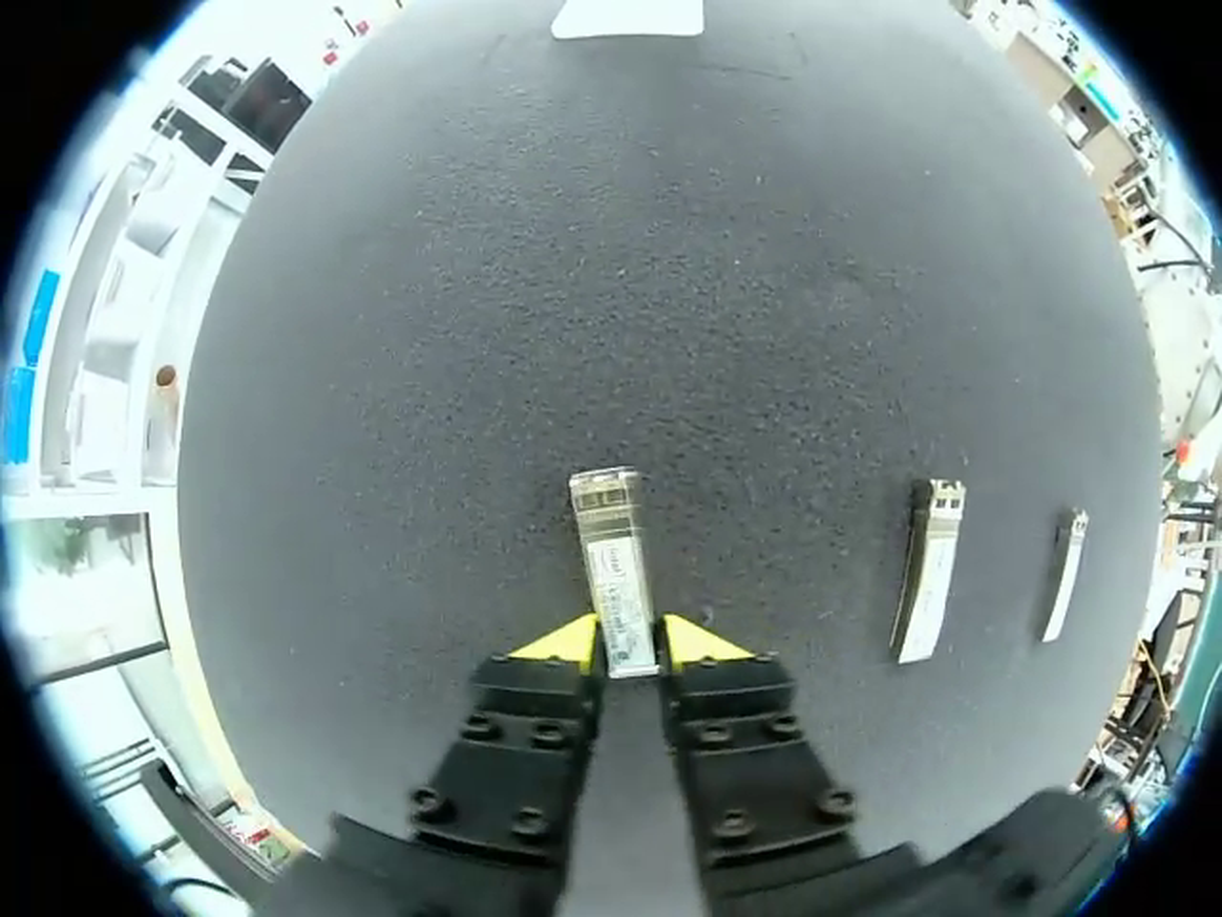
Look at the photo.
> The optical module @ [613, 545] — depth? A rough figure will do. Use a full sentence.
From where the picture was taken, the optical module @ [613, 545] is about 10 cm away.
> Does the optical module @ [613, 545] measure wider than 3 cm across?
No.
